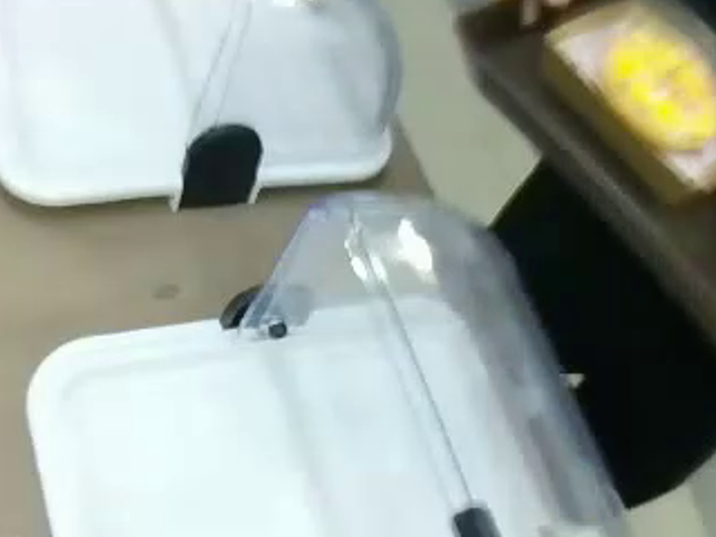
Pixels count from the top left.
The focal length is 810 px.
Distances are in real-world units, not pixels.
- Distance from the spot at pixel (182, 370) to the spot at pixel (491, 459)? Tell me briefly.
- Estimated: 9.1 in.
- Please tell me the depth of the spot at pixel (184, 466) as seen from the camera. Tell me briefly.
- 17.9 in from the camera.
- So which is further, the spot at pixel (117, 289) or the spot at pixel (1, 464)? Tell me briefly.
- Probably the spot at pixel (117, 289).
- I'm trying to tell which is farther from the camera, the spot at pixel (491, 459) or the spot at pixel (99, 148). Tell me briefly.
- The farther one is the spot at pixel (99, 148).
